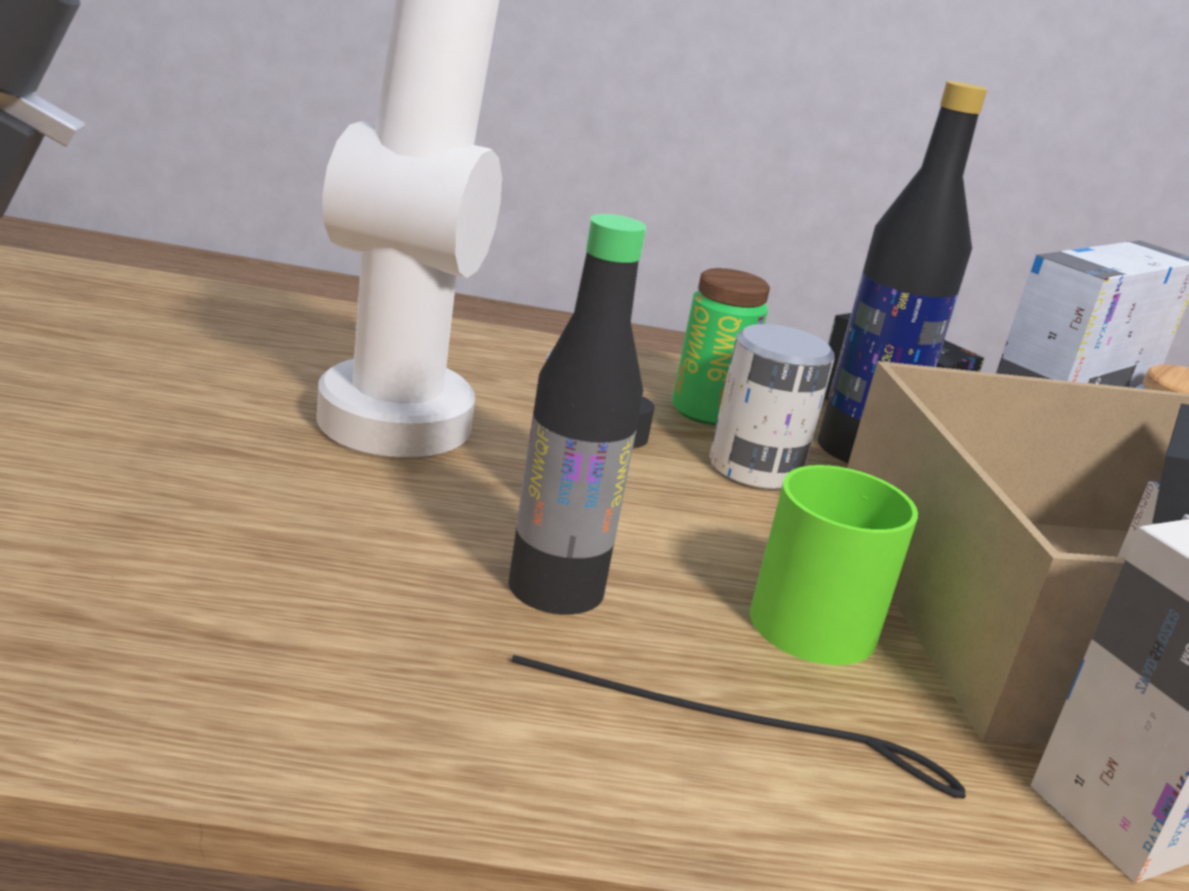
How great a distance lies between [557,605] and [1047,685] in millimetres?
276

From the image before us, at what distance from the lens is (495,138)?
2.812 meters

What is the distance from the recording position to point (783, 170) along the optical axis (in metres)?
2.802

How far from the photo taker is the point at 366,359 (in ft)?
2.687

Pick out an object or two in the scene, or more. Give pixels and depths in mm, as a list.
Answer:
- jar (714, 339): 928 mm
- mug (831, 563): 650 mm

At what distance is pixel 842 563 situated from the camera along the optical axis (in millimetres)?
648

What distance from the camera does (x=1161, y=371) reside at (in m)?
0.936

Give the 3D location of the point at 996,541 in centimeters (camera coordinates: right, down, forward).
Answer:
(22.3, 5.3, 63.8)

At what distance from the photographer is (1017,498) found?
87.4 centimetres

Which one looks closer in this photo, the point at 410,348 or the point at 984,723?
the point at 984,723

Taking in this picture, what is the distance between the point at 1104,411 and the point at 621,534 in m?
0.375

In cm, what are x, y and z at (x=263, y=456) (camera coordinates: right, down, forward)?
(-23.0, 0.8, 79.6)

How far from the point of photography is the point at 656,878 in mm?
509

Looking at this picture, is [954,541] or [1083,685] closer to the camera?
[1083,685]

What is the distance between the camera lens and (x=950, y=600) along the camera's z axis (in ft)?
2.239

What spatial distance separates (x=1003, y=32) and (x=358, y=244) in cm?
230.2

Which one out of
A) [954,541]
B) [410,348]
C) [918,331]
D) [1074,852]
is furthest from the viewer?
[918,331]

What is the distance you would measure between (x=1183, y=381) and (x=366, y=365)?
0.645 m
